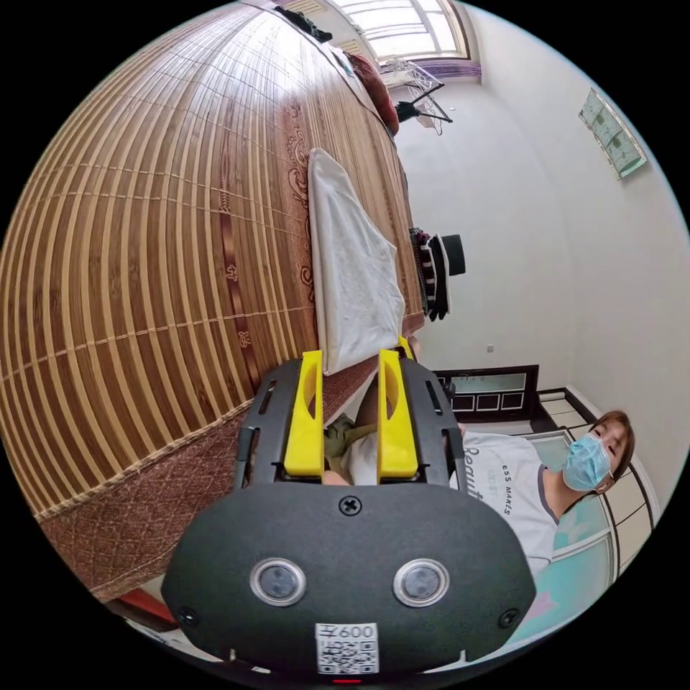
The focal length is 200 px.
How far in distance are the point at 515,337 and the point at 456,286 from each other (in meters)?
1.402

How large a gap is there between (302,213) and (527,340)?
13.345ft

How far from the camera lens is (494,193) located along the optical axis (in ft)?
7.467

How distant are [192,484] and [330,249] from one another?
288 millimetres

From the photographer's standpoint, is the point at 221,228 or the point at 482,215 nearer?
the point at 221,228

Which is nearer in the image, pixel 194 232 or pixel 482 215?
pixel 194 232

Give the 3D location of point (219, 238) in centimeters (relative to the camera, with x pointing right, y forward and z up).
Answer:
(-10.3, 12.9, 9.0)

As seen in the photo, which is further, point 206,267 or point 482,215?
point 482,215

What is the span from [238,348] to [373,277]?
1.089ft

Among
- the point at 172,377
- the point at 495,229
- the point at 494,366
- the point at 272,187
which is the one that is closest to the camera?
the point at 172,377

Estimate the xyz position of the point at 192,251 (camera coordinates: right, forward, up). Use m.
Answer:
(-0.111, 0.109, 0.071)

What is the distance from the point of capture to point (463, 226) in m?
2.758

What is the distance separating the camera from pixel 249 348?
6.20 inches

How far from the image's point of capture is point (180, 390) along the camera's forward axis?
0.335ft

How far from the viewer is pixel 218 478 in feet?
0.370

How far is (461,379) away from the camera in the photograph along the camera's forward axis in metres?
3.592

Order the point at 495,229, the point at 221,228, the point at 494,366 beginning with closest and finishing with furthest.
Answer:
1. the point at 221,228
2. the point at 495,229
3. the point at 494,366

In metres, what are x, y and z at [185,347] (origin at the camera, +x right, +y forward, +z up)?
(-0.107, 0.108, 0.003)

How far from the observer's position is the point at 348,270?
1.029 ft

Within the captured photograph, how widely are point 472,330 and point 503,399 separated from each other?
156.7 cm

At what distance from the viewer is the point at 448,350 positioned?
3.493 meters

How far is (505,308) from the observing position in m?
2.803

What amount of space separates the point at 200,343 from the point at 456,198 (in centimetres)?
416.3
